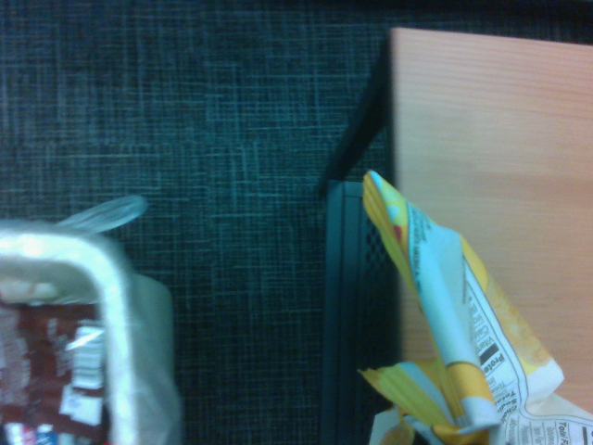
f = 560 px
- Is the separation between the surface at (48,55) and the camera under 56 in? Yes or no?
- yes
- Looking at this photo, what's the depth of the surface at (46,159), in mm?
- 764 mm
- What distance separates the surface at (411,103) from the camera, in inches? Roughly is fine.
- 12 in
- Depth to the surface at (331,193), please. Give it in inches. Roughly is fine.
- 29 in
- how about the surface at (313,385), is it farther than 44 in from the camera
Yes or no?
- no
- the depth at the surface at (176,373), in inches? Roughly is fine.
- 29 in
